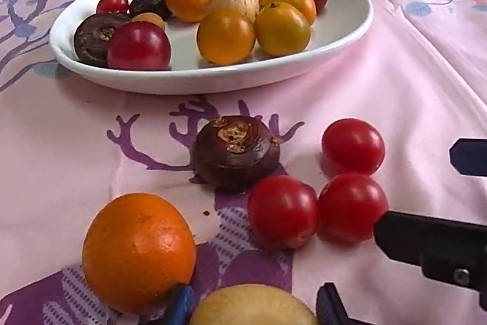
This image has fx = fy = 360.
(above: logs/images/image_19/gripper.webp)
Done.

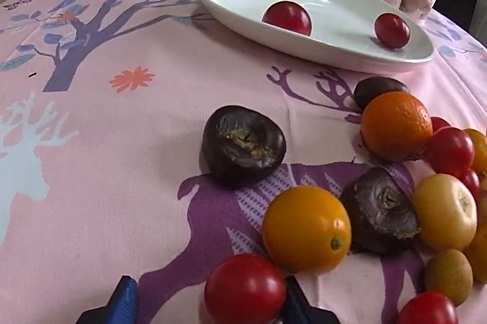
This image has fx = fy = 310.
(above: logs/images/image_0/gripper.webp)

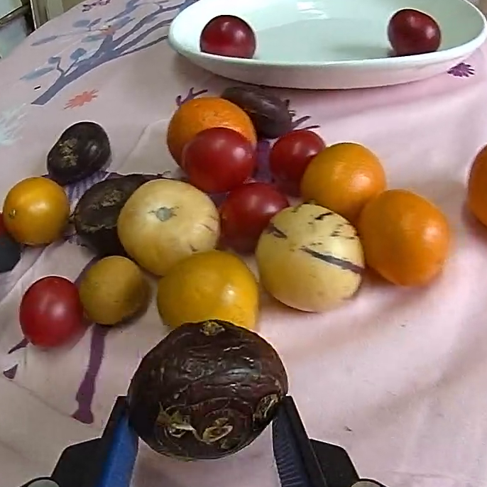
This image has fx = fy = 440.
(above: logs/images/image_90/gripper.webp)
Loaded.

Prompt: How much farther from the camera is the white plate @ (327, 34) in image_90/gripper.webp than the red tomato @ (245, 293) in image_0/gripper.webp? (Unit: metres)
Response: 0.20 metres

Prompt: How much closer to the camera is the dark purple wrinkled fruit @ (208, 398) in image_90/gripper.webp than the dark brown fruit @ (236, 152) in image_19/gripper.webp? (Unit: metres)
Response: 0.06 metres

